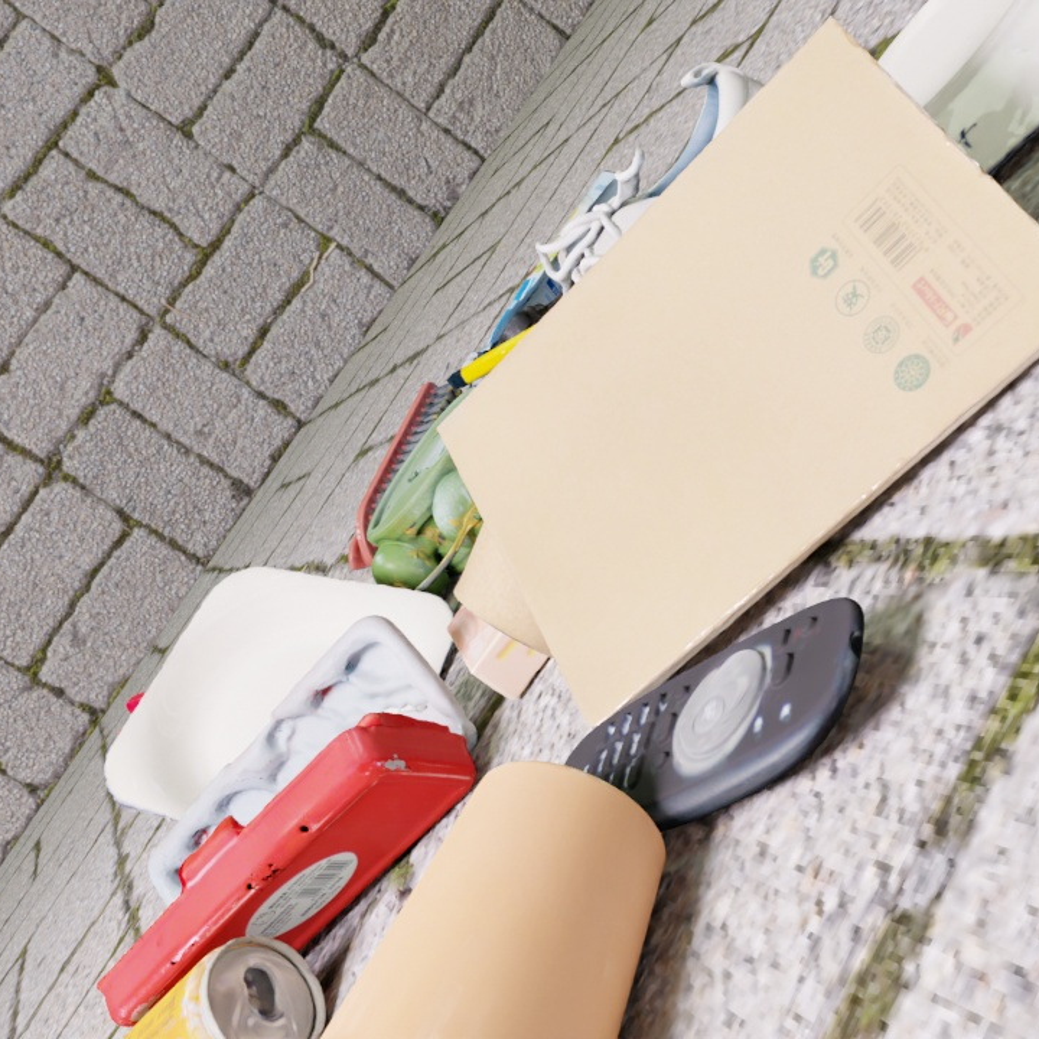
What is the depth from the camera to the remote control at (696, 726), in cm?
38.4
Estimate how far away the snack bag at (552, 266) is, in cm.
97.2
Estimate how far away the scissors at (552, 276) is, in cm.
89.1
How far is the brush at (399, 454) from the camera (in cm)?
93.4
